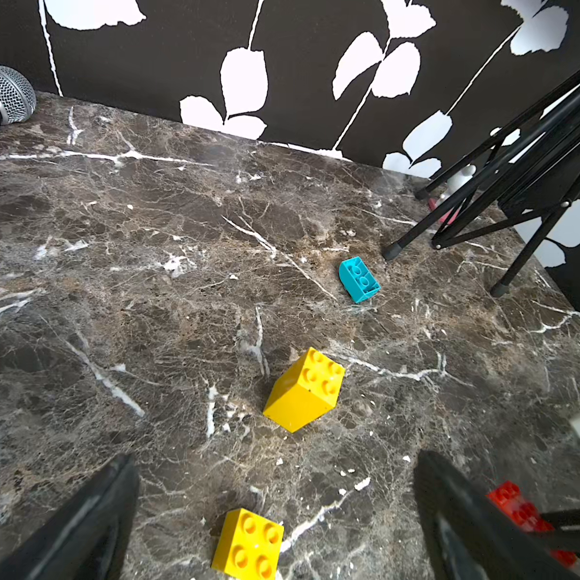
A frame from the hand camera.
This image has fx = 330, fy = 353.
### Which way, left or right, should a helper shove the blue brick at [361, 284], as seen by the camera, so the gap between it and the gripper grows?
Right

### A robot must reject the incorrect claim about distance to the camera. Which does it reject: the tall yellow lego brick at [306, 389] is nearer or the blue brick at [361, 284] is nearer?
The blue brick is nearer

